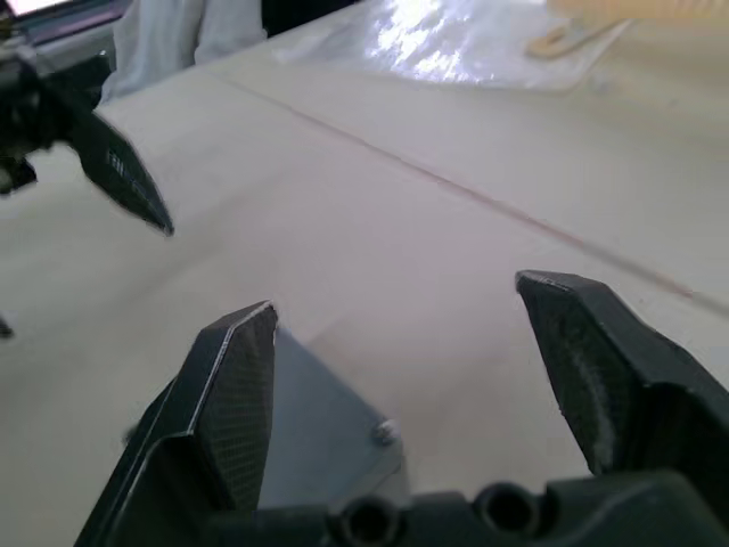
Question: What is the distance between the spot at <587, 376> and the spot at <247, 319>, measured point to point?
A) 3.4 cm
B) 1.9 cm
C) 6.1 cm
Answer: C

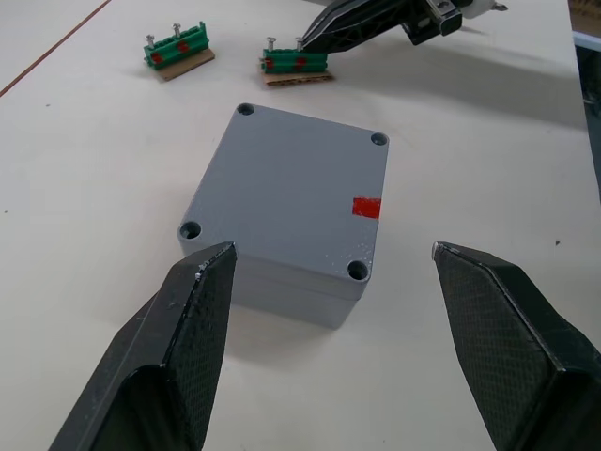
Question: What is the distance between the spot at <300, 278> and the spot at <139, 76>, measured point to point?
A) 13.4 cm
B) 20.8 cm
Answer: B

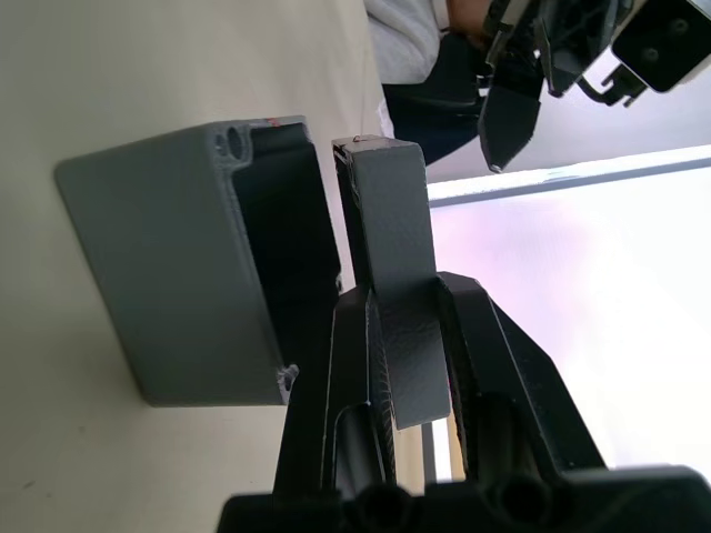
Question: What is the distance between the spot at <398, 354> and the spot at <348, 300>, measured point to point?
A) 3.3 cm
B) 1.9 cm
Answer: B

